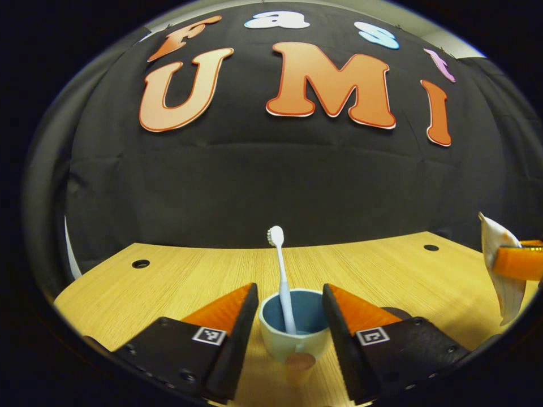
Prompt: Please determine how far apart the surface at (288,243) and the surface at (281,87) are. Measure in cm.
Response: 52.4 centimetres

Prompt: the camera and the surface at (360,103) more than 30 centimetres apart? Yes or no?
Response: yes

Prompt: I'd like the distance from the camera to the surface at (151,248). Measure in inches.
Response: 20.2 inches

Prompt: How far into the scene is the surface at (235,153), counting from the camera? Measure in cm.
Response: 45.8 centimetres

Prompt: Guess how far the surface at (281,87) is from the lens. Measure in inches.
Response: 15.7 inches

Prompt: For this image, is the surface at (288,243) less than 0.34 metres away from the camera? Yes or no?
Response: no

